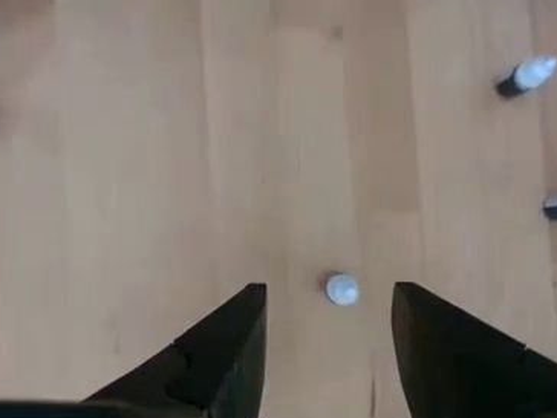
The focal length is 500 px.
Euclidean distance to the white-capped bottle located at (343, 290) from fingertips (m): 0.196
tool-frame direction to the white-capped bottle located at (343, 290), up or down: down
